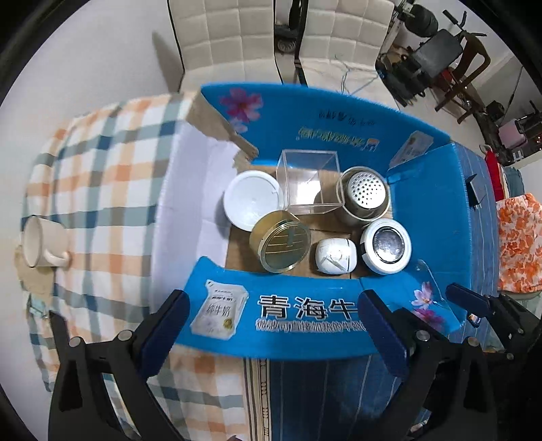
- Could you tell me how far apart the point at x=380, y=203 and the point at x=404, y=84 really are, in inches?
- Best guess: 62.6 inches.
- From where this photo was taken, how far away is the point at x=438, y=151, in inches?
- I'd estimate 8.0 inches.
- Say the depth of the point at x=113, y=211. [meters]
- About 0.256 meters from the camera.
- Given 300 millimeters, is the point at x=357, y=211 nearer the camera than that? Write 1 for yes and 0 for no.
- 1
